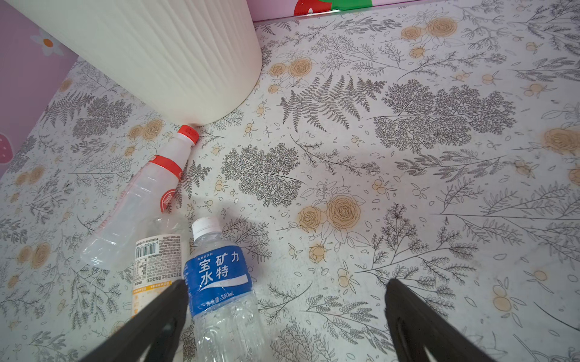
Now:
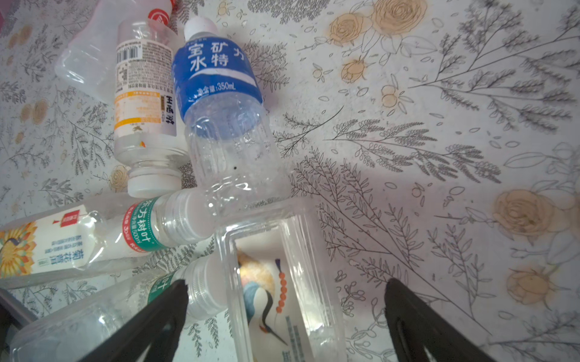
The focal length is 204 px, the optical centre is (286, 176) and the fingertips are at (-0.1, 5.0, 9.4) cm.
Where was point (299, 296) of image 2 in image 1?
out of view
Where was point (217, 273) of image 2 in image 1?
out of view
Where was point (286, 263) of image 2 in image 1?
out of view
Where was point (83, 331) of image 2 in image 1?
out of view
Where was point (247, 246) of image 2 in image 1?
out of view
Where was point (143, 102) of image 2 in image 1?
[158, 293]
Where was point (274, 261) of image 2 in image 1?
out of view
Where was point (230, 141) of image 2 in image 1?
[230, 342]
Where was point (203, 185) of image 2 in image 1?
out of view
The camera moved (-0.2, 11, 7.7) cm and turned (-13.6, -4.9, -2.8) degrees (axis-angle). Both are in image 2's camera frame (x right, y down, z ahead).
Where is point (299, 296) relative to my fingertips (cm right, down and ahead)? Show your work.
Match in image 1: out of view, so can't triangulate
Depth: about 9.8 cm
Right of the camera: about 0.6 cm
Down from the camera: about 5.4 cm
Offset = (right, down, depth) - fingertips = (0.6, 5.4, 9.8) - (-0.1, 5.0, 9.4) = (0.7, 0.4, 0.4) cm
Between the fingers? yes
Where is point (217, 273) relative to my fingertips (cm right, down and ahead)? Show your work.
Match in image 1: out of view, so can't triangulate
Depth: about 15.0 cm
Right of the camera: about -5.1 cm
Down from the camera: about 6.7 cm
Offset = (right, down, depth) - fingertips = (-5.1, 6.7, 15.0) - (-0.1, 5.0, 9.4) = (-5.0, 1.7, 5.6) cm
Between the fingers? no
